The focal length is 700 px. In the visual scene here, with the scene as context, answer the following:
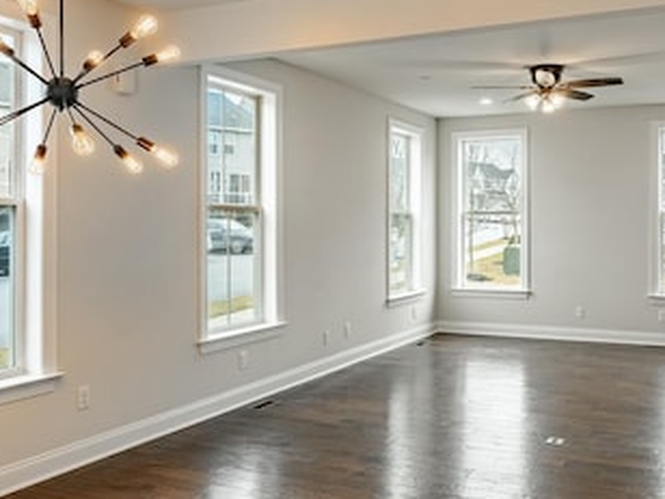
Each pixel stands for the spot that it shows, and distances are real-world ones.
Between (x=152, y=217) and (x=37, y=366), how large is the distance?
1154mm

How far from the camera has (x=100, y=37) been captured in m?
4.51

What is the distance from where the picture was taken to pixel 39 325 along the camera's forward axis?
4.22m

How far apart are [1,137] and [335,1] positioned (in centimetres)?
200

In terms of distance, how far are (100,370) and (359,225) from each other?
3278mm

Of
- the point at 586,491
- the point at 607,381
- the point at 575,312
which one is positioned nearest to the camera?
the point at 586,491

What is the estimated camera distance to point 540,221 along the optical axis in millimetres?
8181

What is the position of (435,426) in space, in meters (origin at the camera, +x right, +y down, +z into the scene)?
(0.73, 1.23, 4.85)

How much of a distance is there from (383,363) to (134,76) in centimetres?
367

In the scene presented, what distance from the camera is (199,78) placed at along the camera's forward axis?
204 inches

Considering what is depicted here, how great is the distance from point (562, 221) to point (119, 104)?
5346 mm

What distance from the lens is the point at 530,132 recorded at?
26.8 feet

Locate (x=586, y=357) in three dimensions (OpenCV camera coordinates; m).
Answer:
(2.64, 1.12, 6.99)

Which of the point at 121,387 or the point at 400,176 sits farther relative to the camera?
the point at 400,176

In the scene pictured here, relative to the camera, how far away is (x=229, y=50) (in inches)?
178

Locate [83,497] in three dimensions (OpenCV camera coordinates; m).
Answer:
(-1.27, 1.29, 3.90)

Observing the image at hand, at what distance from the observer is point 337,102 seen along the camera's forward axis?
266 inches

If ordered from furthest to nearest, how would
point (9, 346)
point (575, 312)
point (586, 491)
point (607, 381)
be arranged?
point (575, 312), point (607, 381), point (9, 346), point (586, 491)

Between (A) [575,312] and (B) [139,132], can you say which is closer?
(B) [139,132]

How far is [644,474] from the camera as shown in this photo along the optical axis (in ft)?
12.3

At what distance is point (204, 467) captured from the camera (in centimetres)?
426

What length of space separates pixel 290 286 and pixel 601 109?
4.23 metres

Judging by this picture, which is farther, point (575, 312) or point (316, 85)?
point (575, 312)
